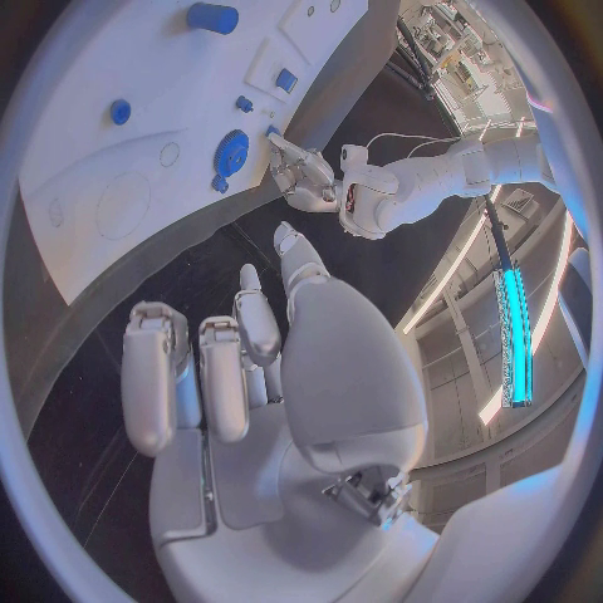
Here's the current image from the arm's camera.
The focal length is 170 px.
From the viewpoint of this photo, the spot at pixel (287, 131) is 0.291 metres away.
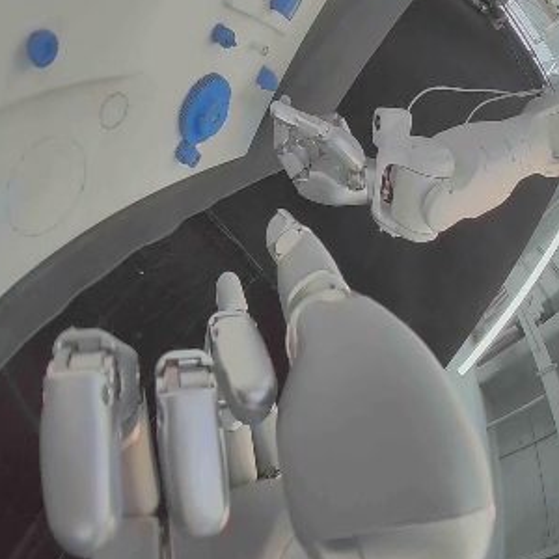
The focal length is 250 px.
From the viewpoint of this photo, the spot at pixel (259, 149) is 0.450 metres away.
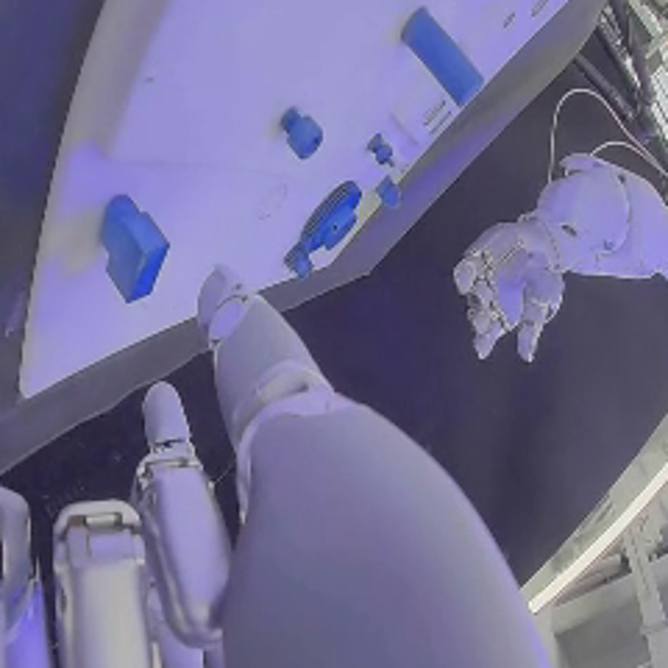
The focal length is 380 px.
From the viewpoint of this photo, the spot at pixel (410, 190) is 0.543 metres away.
